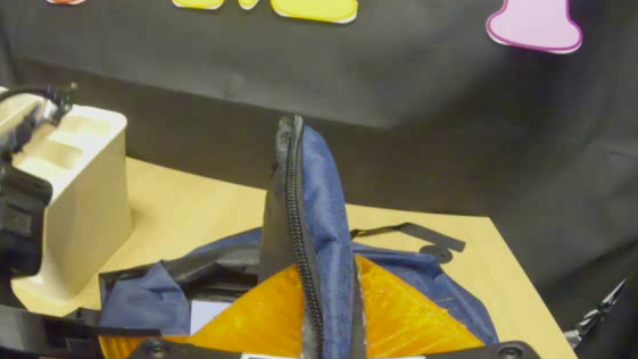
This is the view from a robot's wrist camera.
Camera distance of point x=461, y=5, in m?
Estimated at 0.497 meters.

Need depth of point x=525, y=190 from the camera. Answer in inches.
It's roughly 24.3 inches from the lens.

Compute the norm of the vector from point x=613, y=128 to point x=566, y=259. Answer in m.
roughly 0.329 meters

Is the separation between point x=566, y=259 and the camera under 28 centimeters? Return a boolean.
false

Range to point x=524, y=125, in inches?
It's about 22.1 inches away.

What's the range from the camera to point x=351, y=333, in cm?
About 9.5 centimeters.

